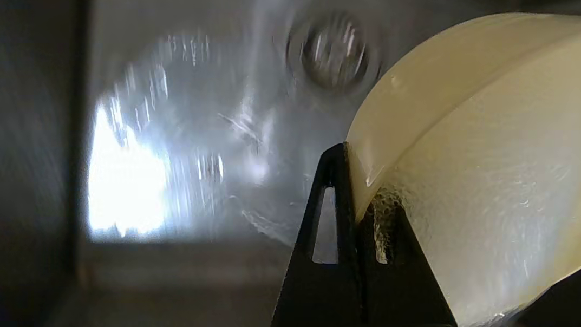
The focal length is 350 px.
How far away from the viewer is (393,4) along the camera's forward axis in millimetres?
401

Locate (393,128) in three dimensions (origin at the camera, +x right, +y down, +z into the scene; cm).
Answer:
(2.9, -1.0, 9.5)

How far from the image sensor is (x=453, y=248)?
15.3 centimetres

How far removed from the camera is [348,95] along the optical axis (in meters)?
0.412

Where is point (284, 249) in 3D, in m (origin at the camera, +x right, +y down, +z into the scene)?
(-0.007, 0.105, 0.424)

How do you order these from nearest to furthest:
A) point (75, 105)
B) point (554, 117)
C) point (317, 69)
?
point (554, 117), point (75, 105), point (317, 69)

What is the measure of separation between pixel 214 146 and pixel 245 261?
0.457ft

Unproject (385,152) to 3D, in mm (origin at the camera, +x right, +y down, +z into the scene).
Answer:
(26, -3, 94)

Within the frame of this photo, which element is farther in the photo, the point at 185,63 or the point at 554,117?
the point at 185,63

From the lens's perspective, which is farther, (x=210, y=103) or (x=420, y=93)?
(x=210, y=103)

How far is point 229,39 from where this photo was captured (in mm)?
358

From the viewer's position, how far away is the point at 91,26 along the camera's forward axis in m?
0.315

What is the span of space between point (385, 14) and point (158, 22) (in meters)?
0.244

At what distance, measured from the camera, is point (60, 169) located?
312mm

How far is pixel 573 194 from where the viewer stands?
140mm

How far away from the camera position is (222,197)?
1.270ft

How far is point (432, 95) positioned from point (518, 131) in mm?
71

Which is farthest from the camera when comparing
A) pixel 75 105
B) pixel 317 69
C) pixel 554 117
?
pixel 317 69

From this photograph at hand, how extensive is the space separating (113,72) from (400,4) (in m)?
0.314

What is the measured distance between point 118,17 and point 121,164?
0.436 feet

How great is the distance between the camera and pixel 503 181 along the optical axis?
145 mm

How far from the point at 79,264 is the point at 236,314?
6.41 inches

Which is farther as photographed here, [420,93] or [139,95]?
[139,95]
